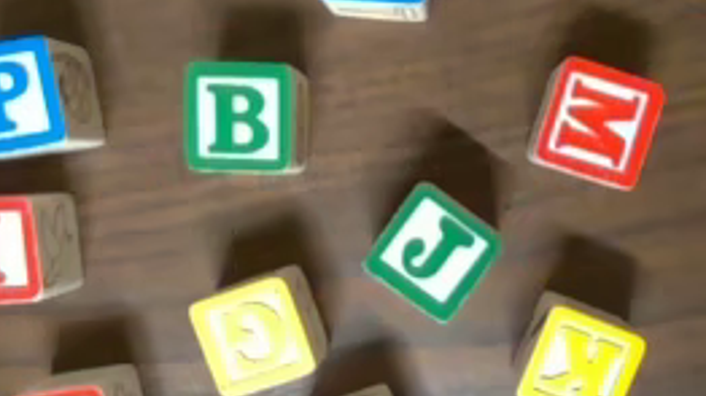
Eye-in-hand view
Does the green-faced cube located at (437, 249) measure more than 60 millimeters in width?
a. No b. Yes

a

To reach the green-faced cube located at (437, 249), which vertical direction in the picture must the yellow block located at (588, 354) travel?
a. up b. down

a

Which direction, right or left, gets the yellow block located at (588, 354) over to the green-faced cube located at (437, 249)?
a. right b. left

b

